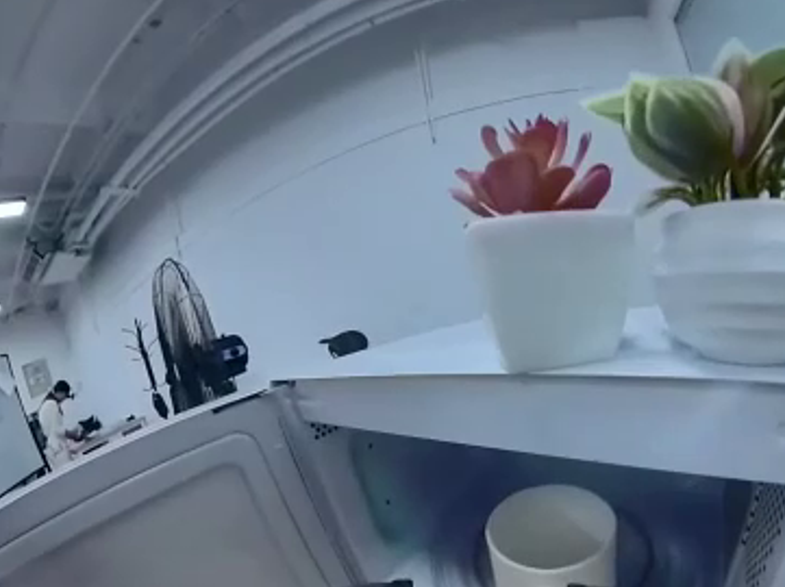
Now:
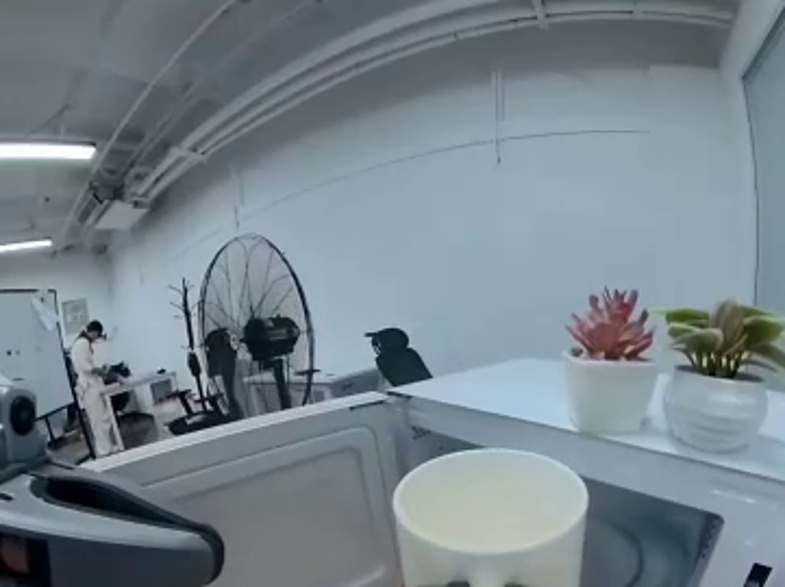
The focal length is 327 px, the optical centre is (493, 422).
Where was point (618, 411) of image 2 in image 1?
[573, 325]
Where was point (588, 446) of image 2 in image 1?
[536, 397]
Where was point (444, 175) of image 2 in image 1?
[380, 165]
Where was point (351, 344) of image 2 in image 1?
[311, 356]
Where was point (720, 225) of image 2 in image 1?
hidden
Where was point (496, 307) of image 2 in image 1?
[454, 293]
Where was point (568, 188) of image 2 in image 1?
hidden
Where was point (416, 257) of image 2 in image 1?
[363, 254]
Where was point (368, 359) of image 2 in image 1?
hidden
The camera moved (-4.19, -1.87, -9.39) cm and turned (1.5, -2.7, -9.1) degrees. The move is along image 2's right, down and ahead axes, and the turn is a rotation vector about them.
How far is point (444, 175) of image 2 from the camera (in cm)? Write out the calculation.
Same point in image 1: (380, 165)
Lens distortion: too large to triangulate
Estimated depth: about 175.1 cm
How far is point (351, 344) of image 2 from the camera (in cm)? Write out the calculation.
Same point in image 1: (311, 356)
Lens distortion: too large to triangulate
Estimated depth: about 227.0 cm
